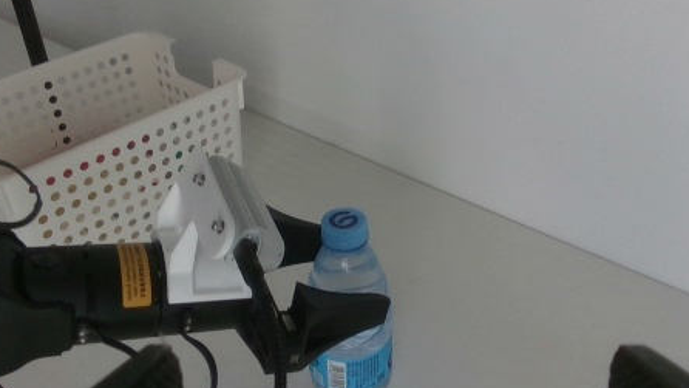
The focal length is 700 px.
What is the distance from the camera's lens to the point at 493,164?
2.333 feet

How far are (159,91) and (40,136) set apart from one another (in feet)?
0.474

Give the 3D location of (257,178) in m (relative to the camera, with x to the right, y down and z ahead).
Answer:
(-0.101, -0.018, 0.806)

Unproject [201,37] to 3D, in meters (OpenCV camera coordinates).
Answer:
(-0.188, -0.205, 0.924)

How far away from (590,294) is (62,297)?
46.3 cm

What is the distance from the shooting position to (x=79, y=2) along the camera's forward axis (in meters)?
1.077

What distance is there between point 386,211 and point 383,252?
7.2 centimetres

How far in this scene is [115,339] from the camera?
37.9 centimetres

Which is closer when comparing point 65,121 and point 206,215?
point 206,215

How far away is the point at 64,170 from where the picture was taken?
0.576m

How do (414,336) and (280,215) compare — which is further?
(414,336)

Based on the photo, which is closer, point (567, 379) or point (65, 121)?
point (567, 379)

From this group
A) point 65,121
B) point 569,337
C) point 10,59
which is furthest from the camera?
point 10,59

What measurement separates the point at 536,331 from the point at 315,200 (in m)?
0.284

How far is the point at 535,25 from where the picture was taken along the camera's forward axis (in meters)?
0.606

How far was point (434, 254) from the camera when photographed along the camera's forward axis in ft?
2.257

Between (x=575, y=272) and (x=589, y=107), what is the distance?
0.521 feet

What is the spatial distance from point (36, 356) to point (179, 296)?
0.076 metres

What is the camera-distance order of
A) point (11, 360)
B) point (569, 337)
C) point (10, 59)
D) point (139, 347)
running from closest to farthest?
1. point (11, 360)
2. point (139, 347)
3. point (569, 337)
4. point (10, 59)

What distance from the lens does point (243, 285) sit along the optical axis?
1.278ft

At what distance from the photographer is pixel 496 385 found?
55.0 centimetres

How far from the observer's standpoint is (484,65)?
2.164ft

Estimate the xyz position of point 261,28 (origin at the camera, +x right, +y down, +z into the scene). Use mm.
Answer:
(-99, -197, 839)
